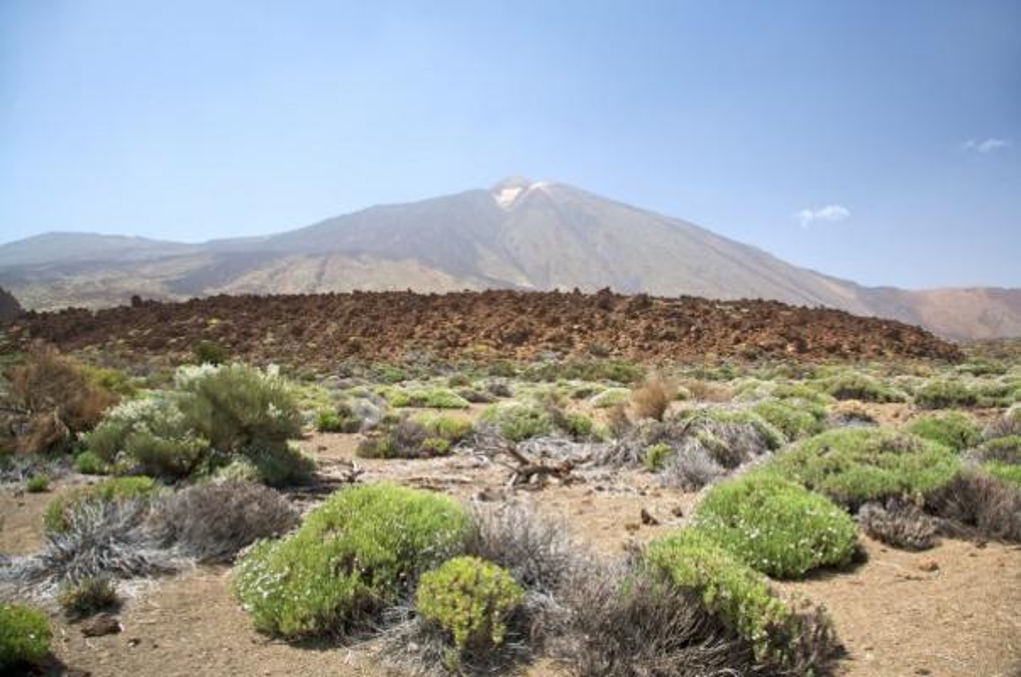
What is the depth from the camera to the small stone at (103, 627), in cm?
368.6
